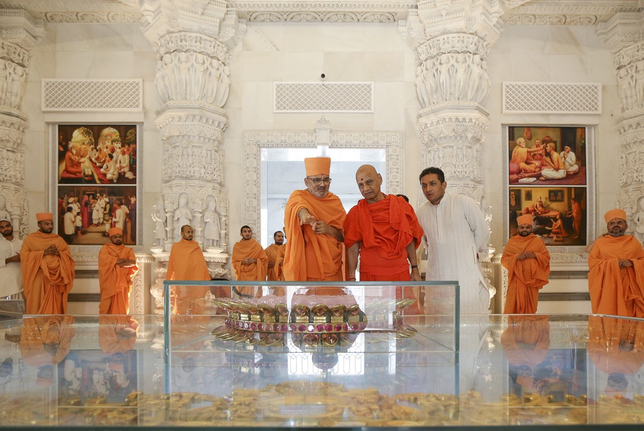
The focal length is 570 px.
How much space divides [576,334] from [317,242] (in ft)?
7.47

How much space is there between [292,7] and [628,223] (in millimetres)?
5948

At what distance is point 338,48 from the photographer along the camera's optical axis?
898 cm

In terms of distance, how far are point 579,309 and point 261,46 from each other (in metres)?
6.40

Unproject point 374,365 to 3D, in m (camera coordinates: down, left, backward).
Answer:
(0.42, -0.15, -1.60)

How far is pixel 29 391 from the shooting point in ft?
4.36

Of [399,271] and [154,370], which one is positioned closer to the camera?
[154,370]

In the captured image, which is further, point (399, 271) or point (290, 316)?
point (399, 271)

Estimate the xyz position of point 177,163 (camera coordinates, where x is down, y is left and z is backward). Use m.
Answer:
(-0.75, 2.09, -8.23)

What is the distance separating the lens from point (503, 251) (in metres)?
7.89

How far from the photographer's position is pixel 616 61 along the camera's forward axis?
8.95m

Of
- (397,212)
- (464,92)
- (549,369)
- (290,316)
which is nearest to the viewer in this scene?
(549,369)

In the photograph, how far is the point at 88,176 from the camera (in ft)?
29.3

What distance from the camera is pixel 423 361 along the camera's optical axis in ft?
5.41

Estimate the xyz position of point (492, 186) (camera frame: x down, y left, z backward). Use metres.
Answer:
(-0.46, -2.66, -8.87)

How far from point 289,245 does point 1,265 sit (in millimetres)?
5612

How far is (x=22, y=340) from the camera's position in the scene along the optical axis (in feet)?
6.93

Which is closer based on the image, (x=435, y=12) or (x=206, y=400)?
(x=206, y=400)

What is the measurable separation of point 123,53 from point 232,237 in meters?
3.39

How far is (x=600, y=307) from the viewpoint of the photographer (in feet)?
21.7

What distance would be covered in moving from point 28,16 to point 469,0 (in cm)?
656

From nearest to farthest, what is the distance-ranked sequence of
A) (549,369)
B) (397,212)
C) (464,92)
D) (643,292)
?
1. (549,369)
2. (397,212)
3. (643,292)
4. (464,92)

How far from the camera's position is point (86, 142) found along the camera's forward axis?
8.96 m
